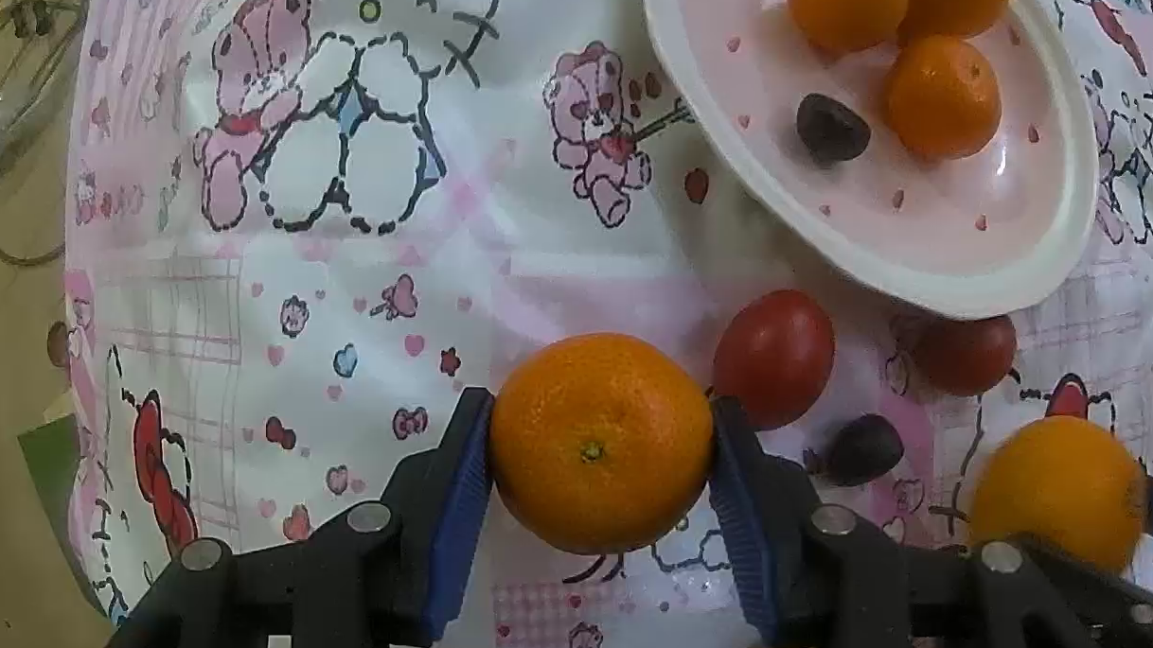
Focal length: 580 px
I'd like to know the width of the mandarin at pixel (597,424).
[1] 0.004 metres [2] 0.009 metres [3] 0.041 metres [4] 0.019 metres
3
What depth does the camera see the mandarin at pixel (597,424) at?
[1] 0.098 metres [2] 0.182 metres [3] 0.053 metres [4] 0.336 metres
1
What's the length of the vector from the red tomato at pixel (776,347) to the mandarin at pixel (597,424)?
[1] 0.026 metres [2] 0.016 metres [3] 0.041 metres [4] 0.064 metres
4
